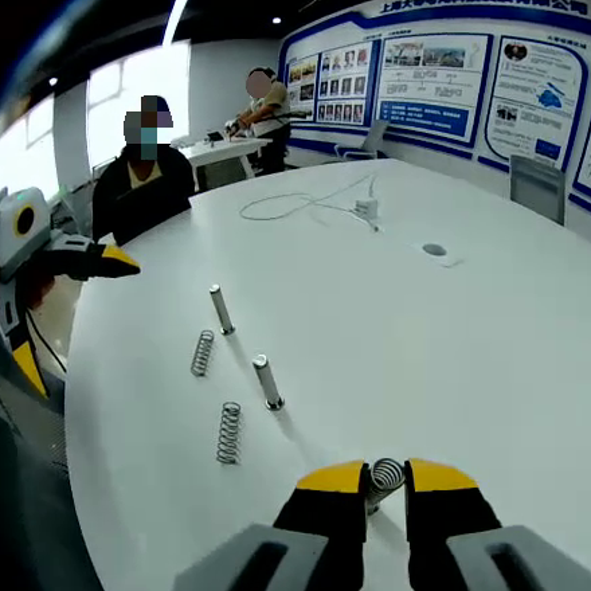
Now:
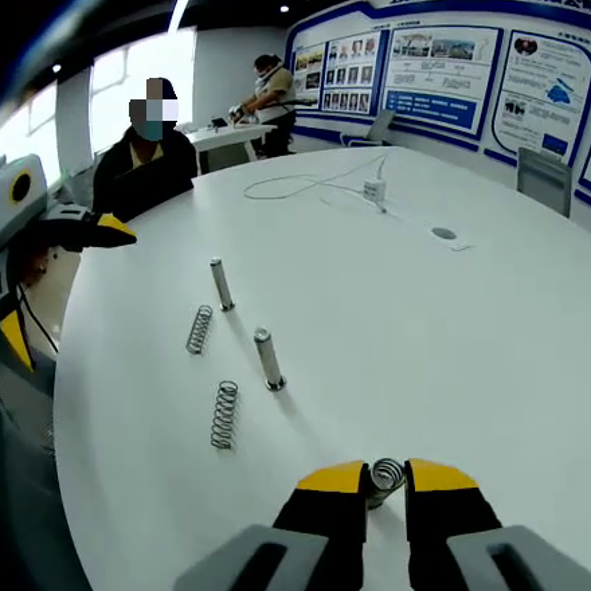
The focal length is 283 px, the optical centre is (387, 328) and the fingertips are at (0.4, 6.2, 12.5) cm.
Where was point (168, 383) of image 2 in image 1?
[175, 404]
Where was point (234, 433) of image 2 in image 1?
[238, 449]
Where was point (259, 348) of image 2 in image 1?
[258, 373]
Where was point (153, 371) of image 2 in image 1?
[160, 393]
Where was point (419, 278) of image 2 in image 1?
[410, 297]
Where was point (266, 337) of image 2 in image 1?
[264, 364]
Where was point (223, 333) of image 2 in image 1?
[225, 356]
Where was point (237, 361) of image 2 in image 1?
[238, 383]
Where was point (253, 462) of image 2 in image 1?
[256, 476]
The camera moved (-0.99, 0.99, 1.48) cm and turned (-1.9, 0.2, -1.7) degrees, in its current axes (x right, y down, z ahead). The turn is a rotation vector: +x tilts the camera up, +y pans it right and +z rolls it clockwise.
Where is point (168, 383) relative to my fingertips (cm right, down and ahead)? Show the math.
Same point in image 1: (175, 404)
Lens distortion: too large to triangulate
Estimated depth ≈ 18.7 cm
Right of the camera ≈ -18.9 cm
Down from the camera ≈ 4.8 cm
Offset = (right, down, depth) - fingertips = (-18.9, 4.8, 18.7) - (0.4, 6.2, 12.5) = (-19.3, -1.4, 6.2) cm
If I closed now, would that point be between the fingertips? no
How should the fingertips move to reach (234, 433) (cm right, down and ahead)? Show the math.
Same point in image 1: (238, 449)
Lens distortion: too large to triangulate
Estimated depth ≈ 17.4 cm
Right of the camera ≈ -11.2 cm
Down from the camera ≈ 7.7 cm
Offset = (right, down, depth) - fingertips = (-11.2, 7.7, 17.4) - (0.4, 6.2, 12.5) = (-11.6, 1.5, 4.9) cm
If I closed now, would that point be between the fingertips? no
